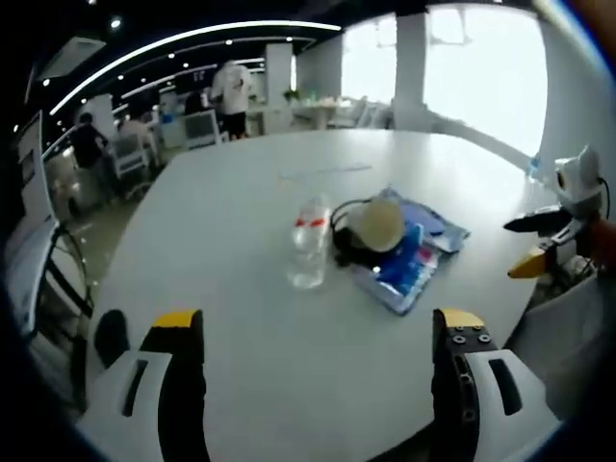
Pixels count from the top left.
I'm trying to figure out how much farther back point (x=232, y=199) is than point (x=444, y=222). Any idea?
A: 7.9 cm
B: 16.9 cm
A

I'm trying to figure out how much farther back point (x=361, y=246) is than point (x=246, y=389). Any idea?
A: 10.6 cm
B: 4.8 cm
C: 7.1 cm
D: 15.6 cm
D

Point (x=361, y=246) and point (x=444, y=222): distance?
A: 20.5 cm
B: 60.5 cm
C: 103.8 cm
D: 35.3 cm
A

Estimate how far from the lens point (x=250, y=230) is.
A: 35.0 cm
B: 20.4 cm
A

